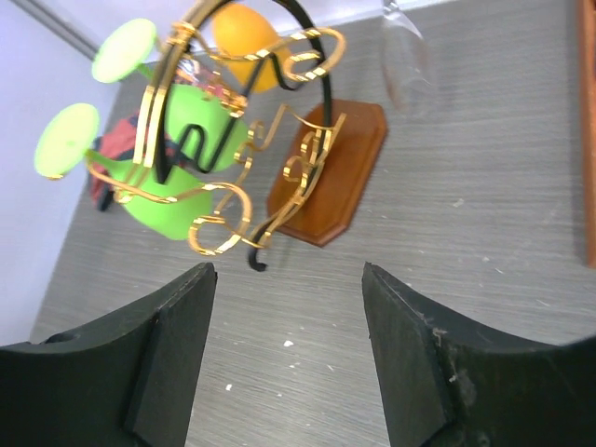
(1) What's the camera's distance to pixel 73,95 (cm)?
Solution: I'd estimate 83.2 cm.
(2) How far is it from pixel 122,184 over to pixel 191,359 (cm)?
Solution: They're about 20.9 cm apart.
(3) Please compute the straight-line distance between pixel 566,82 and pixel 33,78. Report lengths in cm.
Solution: Roughly 93.9 cm in a straight line.
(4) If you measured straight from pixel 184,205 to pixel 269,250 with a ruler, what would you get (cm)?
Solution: 15.0 cm
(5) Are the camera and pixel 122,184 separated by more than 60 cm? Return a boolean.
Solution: false
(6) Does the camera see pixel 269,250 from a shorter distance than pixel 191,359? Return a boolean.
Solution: false
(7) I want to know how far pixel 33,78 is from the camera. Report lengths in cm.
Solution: 76.2 cm, roughly.
